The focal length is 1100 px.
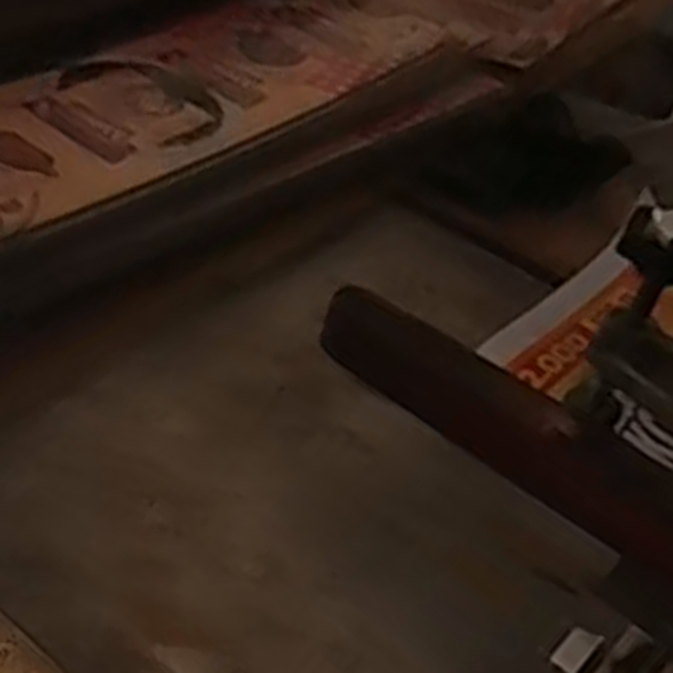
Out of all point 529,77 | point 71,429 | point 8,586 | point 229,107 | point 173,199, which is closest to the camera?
point 8,586

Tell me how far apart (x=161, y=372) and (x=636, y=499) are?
0.811ft

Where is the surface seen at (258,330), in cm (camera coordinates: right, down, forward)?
(-4.4, -0.3, 61.6)

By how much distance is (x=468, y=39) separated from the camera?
81.3 cm

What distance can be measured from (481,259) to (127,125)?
0.238m

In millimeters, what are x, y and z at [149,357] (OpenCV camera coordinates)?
(-100, 11, 585)

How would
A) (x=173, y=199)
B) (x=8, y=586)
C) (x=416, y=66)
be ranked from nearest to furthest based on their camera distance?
(x=8, y=586) → (x=173, y=199) → (x=416, y=66)

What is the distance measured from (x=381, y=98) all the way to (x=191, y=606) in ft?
1.293

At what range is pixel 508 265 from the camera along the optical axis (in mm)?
726

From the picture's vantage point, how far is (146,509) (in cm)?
50.9

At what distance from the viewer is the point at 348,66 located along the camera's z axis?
0.745 metres

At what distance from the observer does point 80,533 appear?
487mm

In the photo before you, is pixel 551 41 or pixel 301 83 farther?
pixel 551 41

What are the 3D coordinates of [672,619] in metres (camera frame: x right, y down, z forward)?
(0.139, 0.119, 0.474)

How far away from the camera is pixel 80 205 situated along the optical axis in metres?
0.570

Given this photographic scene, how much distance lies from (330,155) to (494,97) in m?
0.163

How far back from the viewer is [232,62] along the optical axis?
2.402 feet

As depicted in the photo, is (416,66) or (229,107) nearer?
(229,107)

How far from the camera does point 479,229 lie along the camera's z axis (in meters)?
0.747

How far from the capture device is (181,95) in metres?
0.676

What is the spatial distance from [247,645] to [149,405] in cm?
14.7

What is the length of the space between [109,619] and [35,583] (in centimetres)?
3.8

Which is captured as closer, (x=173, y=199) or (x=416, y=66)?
(x=173, y=199)
